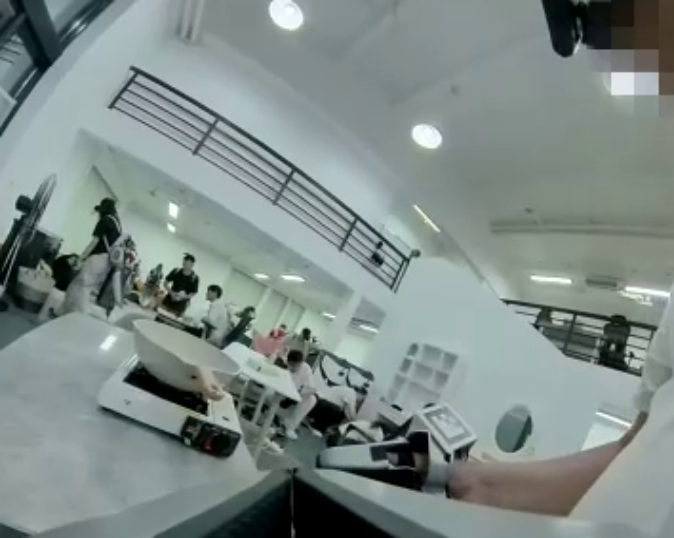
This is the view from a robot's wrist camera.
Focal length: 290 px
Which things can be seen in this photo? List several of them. There is a portable stove with a pan, tables, people, a standing fan, railings, a shelf unit and ceiling lights.
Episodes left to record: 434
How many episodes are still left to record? 434 episodes
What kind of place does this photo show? It shows a large indoor room with white walls, a high ceiling and an upper level with railings.
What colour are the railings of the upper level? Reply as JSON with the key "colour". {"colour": "black"}
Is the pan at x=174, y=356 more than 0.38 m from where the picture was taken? yes
